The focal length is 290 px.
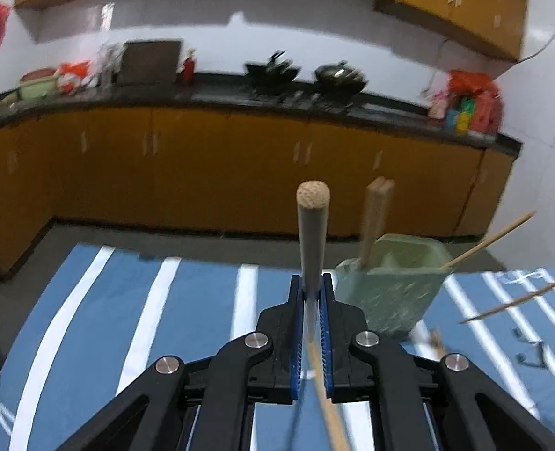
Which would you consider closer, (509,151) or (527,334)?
(527,334)

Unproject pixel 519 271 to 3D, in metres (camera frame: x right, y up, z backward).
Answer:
(0.617, -0.132, -0.547)

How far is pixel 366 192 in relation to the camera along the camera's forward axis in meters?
1.544

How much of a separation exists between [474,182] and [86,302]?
6.661ft

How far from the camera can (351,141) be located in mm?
1378

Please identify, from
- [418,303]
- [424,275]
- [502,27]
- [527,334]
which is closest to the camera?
[424,275]

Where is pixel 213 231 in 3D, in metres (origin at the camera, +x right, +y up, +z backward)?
(-0.360, -0.034, -1.601)

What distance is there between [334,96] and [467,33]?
3.510 ft

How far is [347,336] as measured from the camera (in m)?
0.080

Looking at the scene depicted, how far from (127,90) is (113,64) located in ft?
1.212

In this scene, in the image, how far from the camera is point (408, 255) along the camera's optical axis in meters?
0.347

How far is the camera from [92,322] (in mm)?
327

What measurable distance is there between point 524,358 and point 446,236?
1694 millimetres

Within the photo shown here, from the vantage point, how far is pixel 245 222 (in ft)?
5.180

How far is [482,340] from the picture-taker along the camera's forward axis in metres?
0.365

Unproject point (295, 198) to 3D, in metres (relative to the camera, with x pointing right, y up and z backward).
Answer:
(0.095, 0.145, -1.523)

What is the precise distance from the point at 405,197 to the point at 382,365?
5.559 feet

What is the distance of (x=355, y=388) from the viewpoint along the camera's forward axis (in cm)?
6.1

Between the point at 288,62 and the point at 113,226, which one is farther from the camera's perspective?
the point at 113,226

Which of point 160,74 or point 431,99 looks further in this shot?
point 431,99

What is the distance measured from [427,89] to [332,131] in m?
1.087

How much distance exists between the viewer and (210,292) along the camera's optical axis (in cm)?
42.4

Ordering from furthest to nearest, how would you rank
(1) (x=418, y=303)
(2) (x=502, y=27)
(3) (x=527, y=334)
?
(2) (x=502, y=27), (3) (x=527, y=334), (1) (x=418, y=303)
